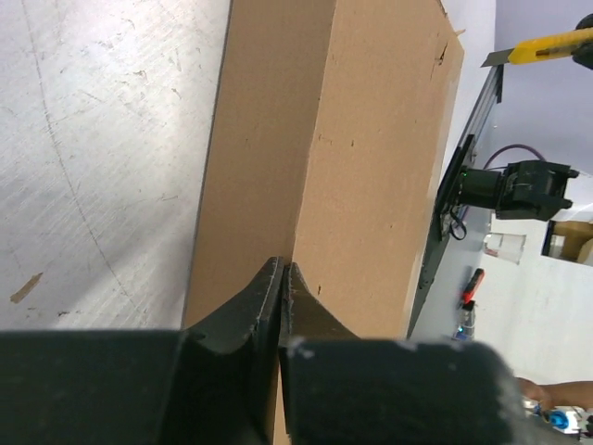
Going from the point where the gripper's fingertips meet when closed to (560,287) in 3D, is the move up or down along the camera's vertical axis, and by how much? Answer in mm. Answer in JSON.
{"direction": "down", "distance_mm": 364}

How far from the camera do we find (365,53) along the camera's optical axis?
165mm

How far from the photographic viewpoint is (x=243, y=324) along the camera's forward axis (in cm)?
8.1

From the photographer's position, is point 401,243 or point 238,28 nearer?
point 238,28

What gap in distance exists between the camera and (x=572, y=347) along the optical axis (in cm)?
207.4

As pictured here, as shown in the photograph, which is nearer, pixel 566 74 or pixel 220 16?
pixel 220 16

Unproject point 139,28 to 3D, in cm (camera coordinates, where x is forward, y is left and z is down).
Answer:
(14.0, 6.0, -7.7)

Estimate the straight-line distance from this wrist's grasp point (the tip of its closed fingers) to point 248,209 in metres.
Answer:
0.032

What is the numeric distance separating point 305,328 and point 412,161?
183mm

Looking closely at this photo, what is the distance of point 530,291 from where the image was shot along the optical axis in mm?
2286

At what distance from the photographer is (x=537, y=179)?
0.520m

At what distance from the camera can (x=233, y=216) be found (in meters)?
0.168

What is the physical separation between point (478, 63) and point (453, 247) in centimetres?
32.4

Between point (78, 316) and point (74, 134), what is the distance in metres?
0.070

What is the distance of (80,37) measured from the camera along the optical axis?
0.124m

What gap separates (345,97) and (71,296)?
5.44 inches

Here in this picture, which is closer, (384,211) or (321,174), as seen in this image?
(321,174)

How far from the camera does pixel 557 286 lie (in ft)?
7.413

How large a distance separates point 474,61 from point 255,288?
0.607 m

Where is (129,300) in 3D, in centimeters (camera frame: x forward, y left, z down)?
(16.0, 7.3, 3.3)

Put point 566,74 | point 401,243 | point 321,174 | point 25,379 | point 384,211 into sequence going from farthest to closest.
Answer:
point 566,74 > point 401,243 > point 384,211 > point 321,174 > point 25,379

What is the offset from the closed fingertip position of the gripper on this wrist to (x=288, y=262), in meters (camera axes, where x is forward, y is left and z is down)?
(0.000, -0.003, -0.002)

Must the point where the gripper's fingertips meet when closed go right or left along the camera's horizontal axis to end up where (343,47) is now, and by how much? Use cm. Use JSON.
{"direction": "right", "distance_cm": 2.5}

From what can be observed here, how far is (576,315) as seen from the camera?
214.6 centimetres

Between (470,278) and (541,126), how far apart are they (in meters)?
0.405

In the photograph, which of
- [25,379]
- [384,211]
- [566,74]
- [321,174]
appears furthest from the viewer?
[566,74]

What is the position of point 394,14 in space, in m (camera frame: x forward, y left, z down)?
(0.179, -0.049, -0.105)
